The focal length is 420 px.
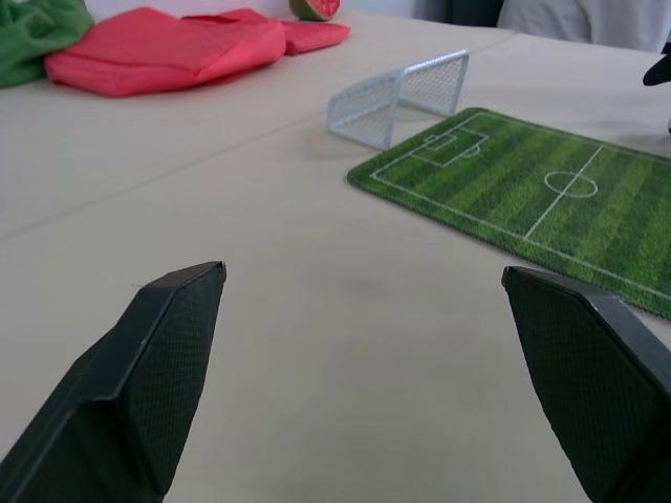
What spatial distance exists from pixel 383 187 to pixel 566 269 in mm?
117

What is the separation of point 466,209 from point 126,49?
425 millimetres

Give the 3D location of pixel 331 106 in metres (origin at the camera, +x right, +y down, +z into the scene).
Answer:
(-0.003, -0.116, 0.328)

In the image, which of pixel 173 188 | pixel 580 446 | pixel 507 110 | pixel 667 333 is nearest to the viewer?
pixel 580 446

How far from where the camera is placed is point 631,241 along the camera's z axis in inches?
8.72

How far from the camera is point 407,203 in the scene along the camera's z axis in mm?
253

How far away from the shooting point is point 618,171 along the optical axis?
11.32 inches

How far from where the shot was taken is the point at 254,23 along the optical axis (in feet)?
1.621

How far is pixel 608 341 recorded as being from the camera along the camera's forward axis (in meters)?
0.065

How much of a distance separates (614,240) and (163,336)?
0.783 feet

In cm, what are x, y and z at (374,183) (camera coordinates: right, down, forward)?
(2.6, -4.5, 27.0)

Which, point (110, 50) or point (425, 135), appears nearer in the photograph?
point (425, 135)

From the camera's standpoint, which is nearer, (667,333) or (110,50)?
(667,333)

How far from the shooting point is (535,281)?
0.287 feet

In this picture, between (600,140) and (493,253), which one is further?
(600,140)

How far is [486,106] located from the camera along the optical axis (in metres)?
0.397

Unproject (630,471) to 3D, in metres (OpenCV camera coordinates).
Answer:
(0.044, 0.033, 0.061)

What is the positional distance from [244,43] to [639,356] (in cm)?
48.0

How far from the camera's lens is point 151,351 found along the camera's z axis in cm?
6.3

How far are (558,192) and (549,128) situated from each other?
12.1 cm

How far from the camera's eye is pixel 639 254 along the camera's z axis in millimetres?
212

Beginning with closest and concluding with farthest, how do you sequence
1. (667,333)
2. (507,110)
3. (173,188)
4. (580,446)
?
(580,446) → (667,333) → (173,188) → (507,110)

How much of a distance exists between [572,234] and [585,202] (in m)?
0.040
